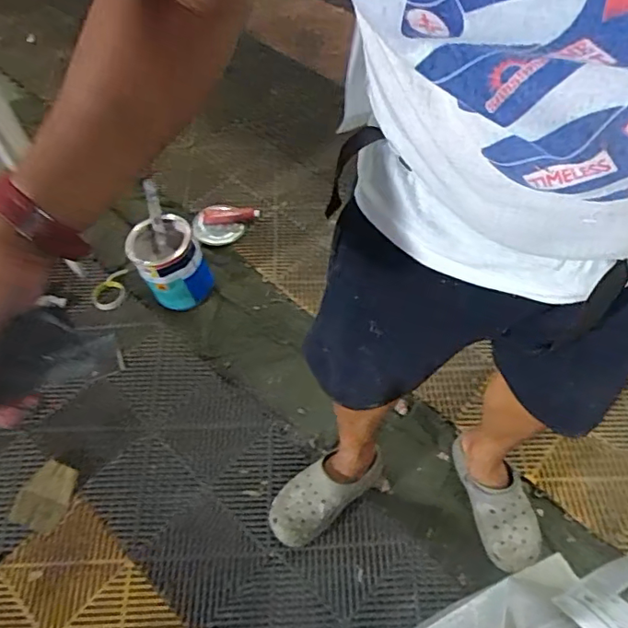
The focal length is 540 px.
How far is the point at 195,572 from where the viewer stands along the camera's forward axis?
3.688ft

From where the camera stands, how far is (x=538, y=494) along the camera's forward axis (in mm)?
1216

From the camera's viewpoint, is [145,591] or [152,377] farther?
[152,377]

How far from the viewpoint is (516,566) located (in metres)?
1.10

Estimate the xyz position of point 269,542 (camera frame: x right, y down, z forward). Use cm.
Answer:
(-9.4, 47.6, 114.8)

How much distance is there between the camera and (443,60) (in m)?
0.30

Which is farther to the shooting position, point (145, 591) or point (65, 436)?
point (65, 436)

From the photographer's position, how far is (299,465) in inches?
50.04

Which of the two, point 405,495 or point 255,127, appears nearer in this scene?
point 405,495

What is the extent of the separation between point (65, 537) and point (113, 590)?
0.16 meters

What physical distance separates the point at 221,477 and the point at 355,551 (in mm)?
334

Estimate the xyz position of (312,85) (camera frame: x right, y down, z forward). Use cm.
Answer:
(-0.6, -86.3, 202.5)

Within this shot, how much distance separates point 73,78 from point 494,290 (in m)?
0.43

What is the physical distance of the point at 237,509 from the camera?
1.19 meters

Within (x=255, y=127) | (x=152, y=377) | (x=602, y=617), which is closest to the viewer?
(x=602, y=617)

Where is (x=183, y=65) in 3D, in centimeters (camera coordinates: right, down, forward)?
(-9.5, -18.0, 38.8)

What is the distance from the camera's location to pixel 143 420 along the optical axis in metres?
1.31

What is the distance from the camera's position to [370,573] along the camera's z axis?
1.10m

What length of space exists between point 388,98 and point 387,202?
6.00 inches

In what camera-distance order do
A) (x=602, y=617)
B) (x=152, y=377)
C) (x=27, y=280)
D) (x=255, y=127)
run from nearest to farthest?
(x=27, y=280), (x=602, y=617), (x=152, y=377), (x=255, y=127)

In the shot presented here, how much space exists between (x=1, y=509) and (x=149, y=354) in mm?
464

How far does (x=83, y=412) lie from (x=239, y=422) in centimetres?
36.8

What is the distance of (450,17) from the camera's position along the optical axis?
9.82 inches
